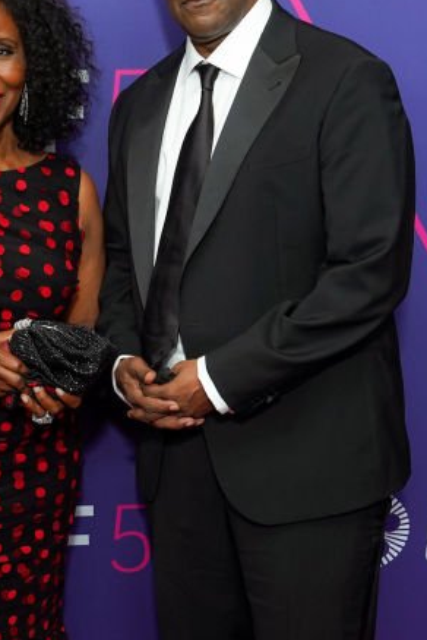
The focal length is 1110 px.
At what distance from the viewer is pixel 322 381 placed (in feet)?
6.52

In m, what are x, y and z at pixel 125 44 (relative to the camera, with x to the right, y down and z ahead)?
(-0.19, -0.56, 2.36)

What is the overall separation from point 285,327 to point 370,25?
843 millimetres

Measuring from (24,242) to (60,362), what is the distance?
25 cm

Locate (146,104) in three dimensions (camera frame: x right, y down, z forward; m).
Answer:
(-0.13, -0.41, 2.17)

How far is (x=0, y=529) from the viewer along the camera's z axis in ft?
6.68

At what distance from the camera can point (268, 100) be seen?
1963 millimetres

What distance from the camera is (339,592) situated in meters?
2.01

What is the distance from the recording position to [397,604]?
268 centimetres

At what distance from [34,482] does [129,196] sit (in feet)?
1.86

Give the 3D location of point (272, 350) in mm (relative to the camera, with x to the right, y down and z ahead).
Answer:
(97, 53, 1867)

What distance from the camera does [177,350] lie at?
81.3 inches

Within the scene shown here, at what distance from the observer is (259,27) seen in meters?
2.04

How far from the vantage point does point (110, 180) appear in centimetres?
222

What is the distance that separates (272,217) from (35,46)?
539 millimetres

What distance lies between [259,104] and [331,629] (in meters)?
0.94

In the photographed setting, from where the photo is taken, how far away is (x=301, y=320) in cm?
186

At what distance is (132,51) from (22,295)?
64 cm
